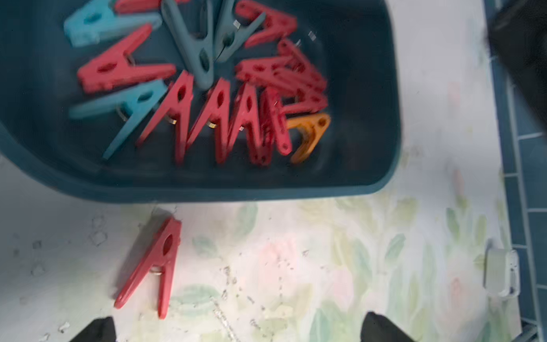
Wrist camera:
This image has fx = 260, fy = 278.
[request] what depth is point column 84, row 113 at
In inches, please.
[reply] 5 in
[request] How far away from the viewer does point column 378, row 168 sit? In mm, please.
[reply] 209 mm
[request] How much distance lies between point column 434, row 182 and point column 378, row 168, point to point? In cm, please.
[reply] 22 cm
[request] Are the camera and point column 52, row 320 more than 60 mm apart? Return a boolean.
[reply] true
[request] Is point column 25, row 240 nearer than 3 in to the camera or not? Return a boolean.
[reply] false
